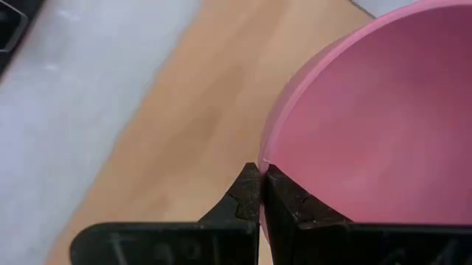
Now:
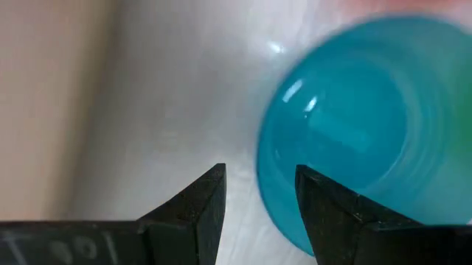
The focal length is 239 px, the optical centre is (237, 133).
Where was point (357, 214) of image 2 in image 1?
on the gripper
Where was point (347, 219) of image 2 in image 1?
on the gripper
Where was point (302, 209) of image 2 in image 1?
on the gripper
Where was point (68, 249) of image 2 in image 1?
on the gripper
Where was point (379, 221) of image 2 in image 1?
on the gripper
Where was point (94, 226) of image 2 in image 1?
on the gripper
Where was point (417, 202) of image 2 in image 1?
out of view
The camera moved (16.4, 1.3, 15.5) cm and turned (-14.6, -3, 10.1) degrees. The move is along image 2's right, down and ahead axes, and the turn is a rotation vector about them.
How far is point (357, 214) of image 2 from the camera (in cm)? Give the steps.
Same point in image 1: it moves with the camera, so can't triangulate
Depth ≈ 6.1 cm
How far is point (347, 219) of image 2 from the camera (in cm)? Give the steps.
Same point in image 1: it moves with the camera, so can't triangulate
Depth ≈ 6.4 cm
